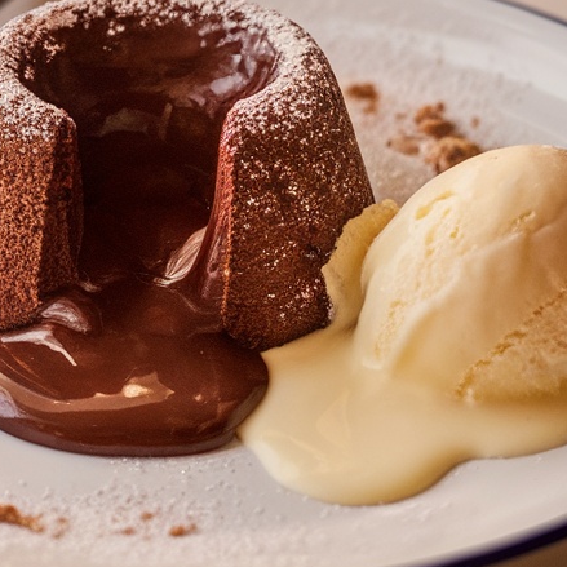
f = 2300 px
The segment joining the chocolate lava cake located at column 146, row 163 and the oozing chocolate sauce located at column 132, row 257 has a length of 1.0 in.
